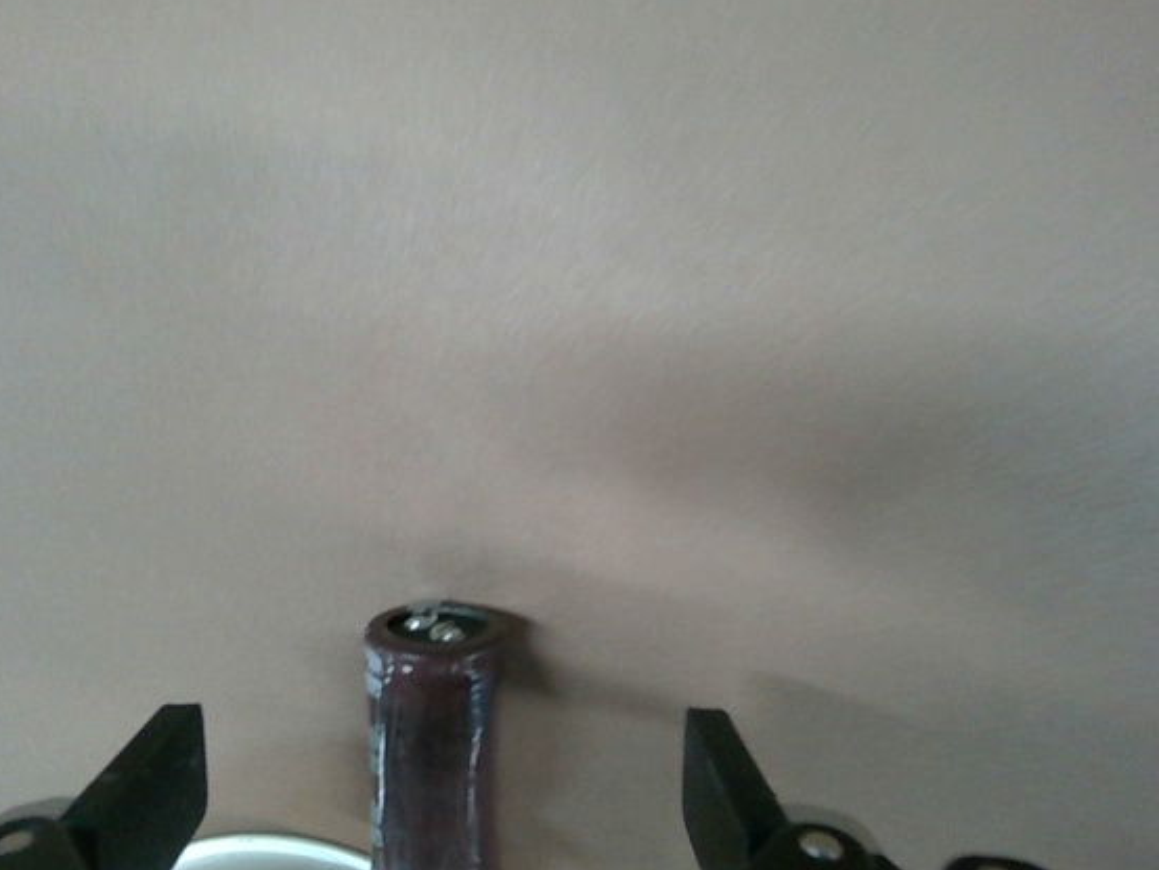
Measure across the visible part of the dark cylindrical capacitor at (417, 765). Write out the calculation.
True size ≈ 2.5 cm
Edges: (372, 765), (493, 765)
Size in pixels = 493 − 372 = 121 px
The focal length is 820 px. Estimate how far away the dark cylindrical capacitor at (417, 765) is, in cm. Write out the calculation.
Depth = focal length × true size / size in pixels = 820 × 2.5 / 121 = 16.9 cm
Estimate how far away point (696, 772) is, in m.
0.139
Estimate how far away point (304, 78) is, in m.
0.174
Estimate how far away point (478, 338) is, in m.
0.172
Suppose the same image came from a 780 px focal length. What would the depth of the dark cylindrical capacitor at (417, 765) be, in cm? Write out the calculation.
Depth = focal length × true size / size in pixels = 780 × 2.5 / 121 = 16.1 cm
